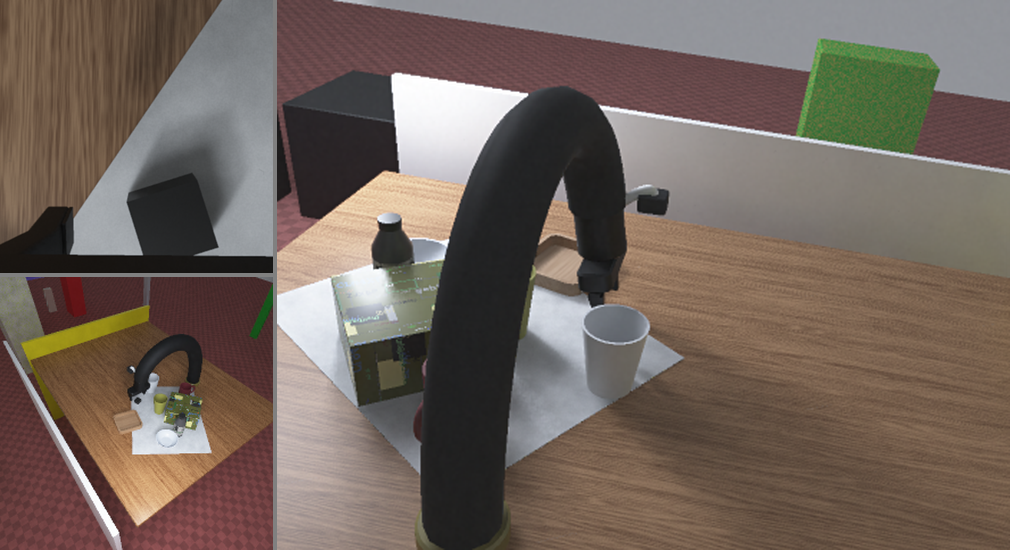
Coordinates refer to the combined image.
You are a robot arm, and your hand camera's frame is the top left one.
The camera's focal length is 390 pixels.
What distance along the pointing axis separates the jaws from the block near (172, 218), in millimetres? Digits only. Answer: 17
